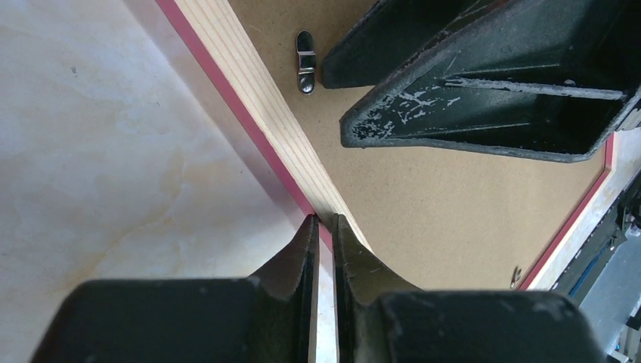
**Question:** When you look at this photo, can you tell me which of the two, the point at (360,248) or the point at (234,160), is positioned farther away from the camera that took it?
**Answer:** The point at (234,160)

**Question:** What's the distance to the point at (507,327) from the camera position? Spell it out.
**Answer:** Three centimetres

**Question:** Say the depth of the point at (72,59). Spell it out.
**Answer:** Ten centimetres

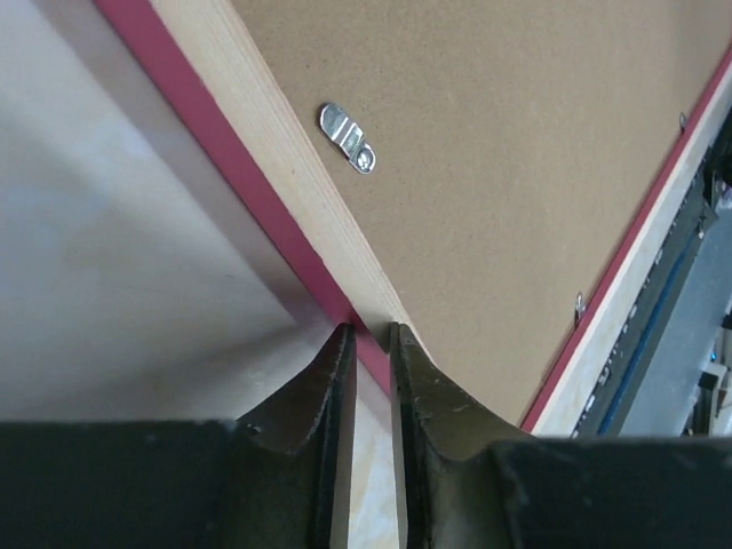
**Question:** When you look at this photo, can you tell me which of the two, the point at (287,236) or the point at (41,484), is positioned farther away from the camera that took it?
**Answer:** The point at (287,236)

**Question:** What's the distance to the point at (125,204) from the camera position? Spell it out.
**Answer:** Ten centimetres

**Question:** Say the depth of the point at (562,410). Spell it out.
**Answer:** Thirty-six centimetres

